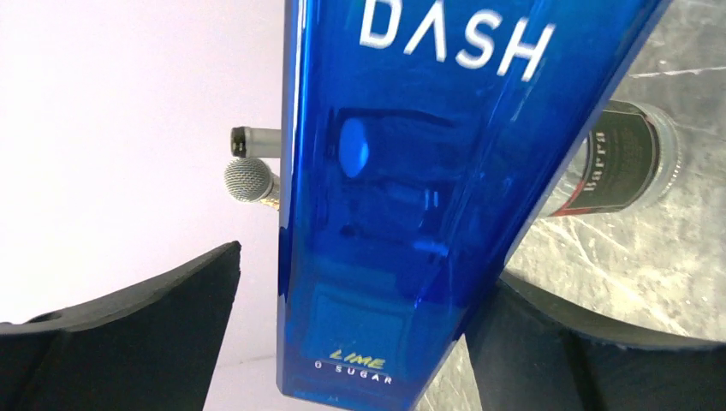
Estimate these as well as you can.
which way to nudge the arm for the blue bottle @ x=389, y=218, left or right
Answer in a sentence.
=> I'm going with right.
